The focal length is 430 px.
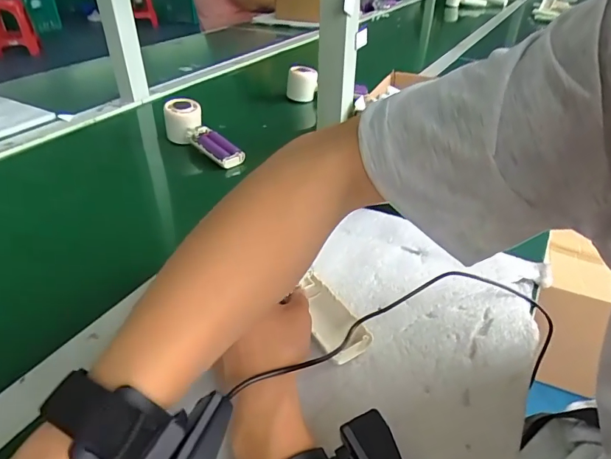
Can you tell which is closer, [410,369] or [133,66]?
[410,369]

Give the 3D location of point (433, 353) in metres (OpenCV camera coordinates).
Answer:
(0.104, 0.101, 0.352)

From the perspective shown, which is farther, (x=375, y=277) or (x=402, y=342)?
(x=375, y=277)

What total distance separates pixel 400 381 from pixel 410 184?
0.531 feet

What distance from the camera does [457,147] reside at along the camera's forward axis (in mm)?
237

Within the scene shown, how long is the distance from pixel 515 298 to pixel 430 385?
140mm

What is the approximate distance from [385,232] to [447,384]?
0.616 feet

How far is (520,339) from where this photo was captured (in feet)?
1.188

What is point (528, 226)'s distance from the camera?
292 millimetres

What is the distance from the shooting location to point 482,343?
0.359m

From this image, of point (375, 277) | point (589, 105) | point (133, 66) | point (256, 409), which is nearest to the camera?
point (589, 105)

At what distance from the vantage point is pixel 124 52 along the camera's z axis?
79.8 cm

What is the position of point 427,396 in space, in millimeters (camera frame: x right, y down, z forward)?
(91, 125, 322)

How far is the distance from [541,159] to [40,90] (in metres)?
1.212

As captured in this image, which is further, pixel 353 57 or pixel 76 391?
pixel 353 57

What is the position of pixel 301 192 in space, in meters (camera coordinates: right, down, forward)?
(-0.003, -0.022, 0.249)

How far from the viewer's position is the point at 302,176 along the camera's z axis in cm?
25.4

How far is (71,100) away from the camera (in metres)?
1.127

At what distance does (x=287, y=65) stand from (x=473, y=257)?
1121mm

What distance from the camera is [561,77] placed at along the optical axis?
223 mm

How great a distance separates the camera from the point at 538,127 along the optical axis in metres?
0.228

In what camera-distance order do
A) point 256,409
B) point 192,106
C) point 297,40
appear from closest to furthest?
point 256,409, point 192,106, point 297,40
